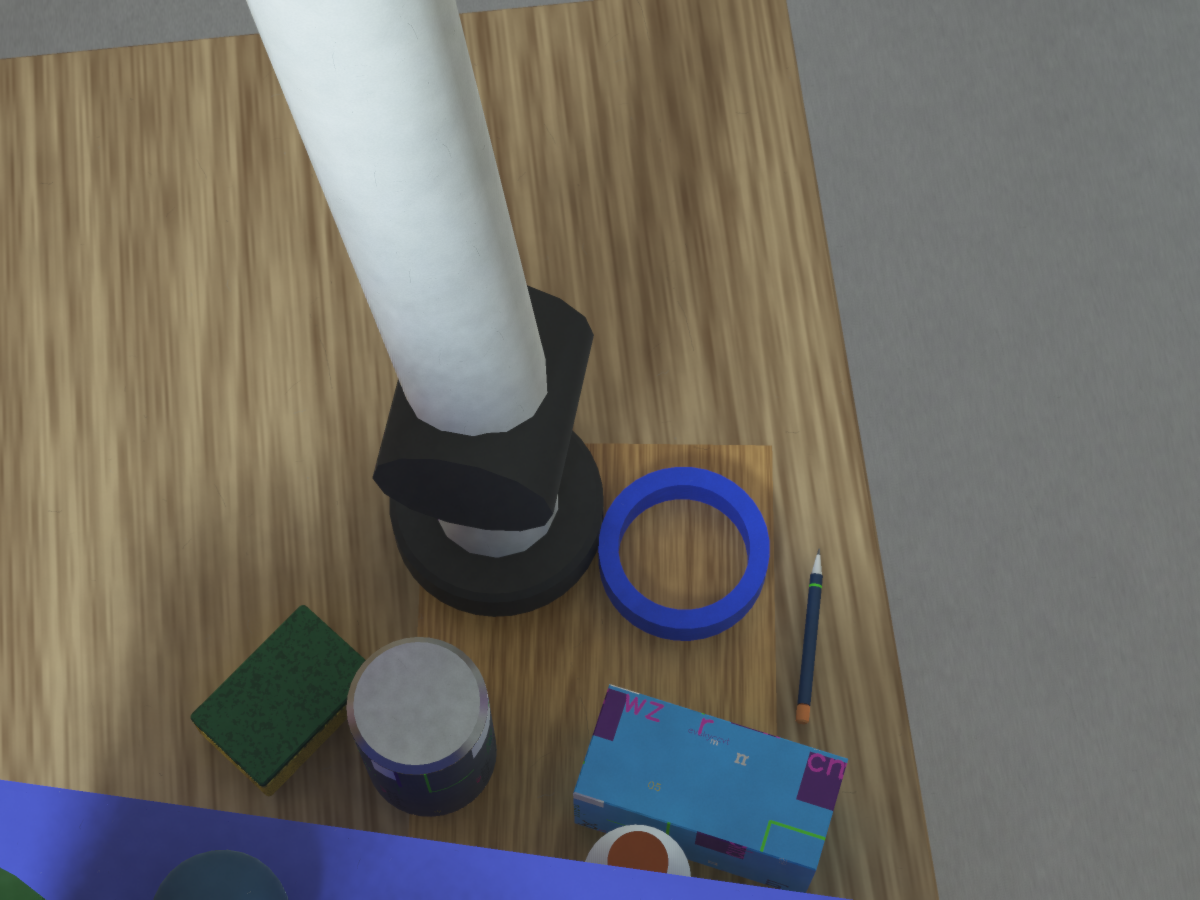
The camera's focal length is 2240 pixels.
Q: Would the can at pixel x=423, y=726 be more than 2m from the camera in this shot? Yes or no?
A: No.
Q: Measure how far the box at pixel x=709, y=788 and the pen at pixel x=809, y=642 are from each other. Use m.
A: 0.14m.
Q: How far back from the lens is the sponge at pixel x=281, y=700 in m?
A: 1.25m.
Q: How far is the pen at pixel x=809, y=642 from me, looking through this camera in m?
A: 1.28m.
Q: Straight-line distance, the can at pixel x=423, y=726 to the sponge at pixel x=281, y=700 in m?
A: 0.12m.
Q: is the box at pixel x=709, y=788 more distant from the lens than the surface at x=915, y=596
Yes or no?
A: No.
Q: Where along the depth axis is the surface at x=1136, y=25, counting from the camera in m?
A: 2.33m.
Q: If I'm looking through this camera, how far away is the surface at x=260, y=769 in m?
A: 1.23m.
